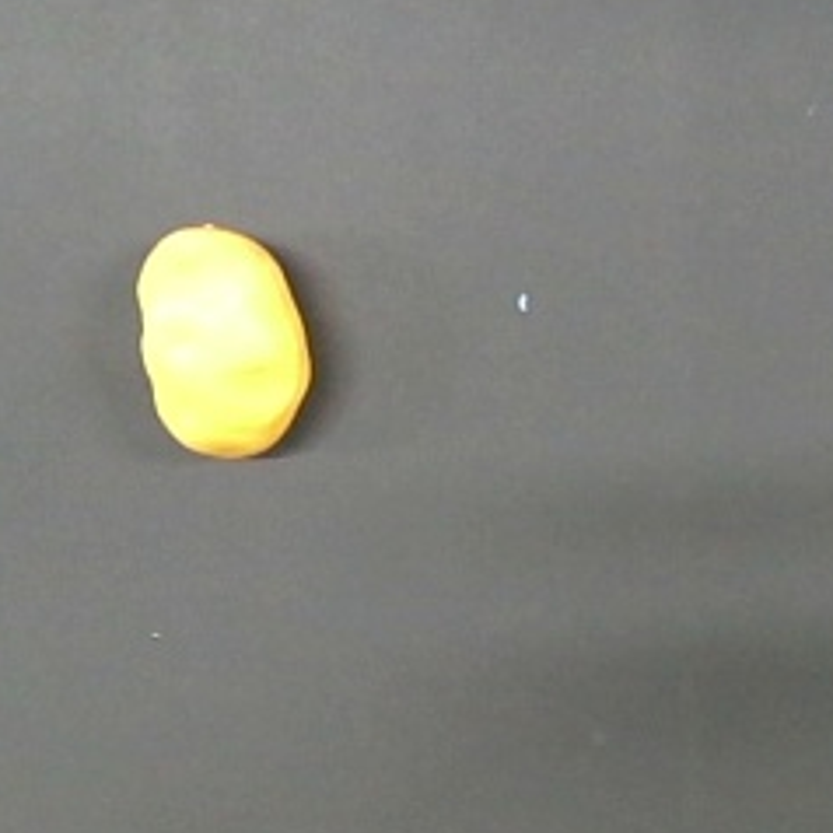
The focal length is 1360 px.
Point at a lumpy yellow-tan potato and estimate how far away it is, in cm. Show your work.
Pixel: (225, 337)
Edge pixels: (201, 228), (246, 455)
Span in pixels = √((246 - 201)² + (455 - 228)²) = 231 px
True span ≈ 9.1 cm
Depth = focal length × true span / span in pixels = 1360 × 9.1 / 231 = 53.6 cm
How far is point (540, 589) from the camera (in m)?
0.599
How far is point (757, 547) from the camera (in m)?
0.597
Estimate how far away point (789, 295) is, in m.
0.575
